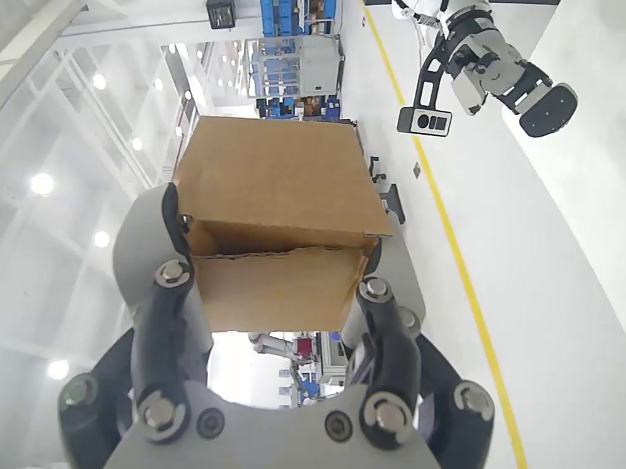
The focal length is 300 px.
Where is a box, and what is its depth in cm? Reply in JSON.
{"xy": [282, 204], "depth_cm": 11.1}
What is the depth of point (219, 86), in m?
8.304
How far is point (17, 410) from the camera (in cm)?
562.3
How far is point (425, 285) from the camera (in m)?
2.657
